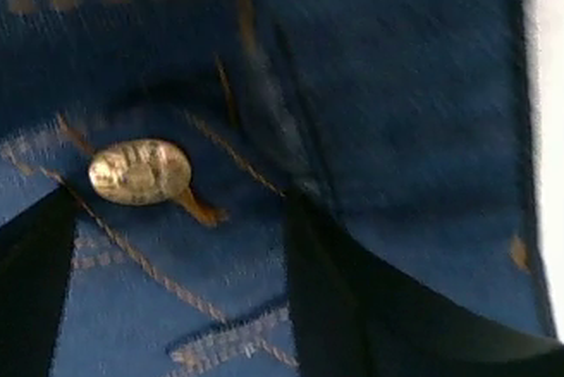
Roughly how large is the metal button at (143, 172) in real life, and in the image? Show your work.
Physical span ≈ 2.0 cm
Edge pixels: (88, 172), (191, 172)
Span in the image = 191 − 88 = 103 px
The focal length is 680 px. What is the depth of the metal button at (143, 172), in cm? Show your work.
Distance = focal length × physical span ÷ span in the image = 680 × 2.0 ÷ 103 = 13.2 cm
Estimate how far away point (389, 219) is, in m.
0.146
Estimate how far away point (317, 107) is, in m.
0.124
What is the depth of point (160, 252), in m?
0.148
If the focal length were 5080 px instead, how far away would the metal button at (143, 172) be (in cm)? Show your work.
Distance = focal length × physical span ÷ span in the image = 5080 × 2.0 ÷ 103 = 98.6 cm
